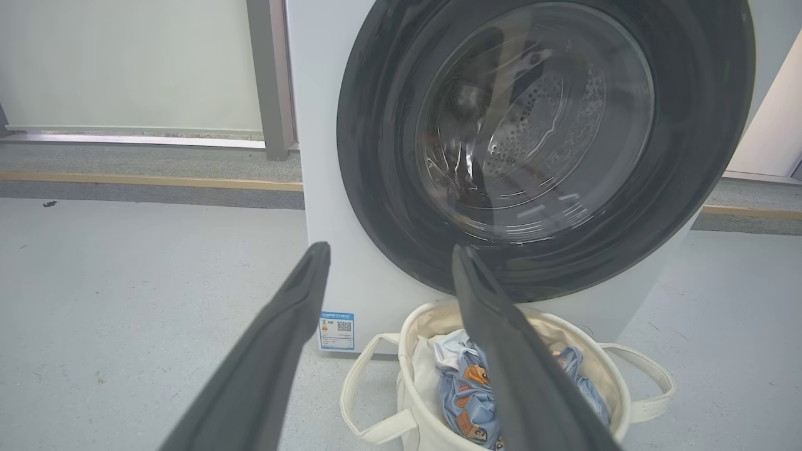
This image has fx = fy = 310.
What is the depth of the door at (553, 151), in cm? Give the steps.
Physical span ≈ 48.0 cm
Endpoints: (338, 151), (733, 151)
Span in pixels = 733 − 338 = 395 px
Distance = focal length × physical span / span in pixels = 310 × 48.0 / 395 = 37.7 cm
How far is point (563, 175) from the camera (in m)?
0.46
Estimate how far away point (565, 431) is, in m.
0.05
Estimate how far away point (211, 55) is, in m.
1.22
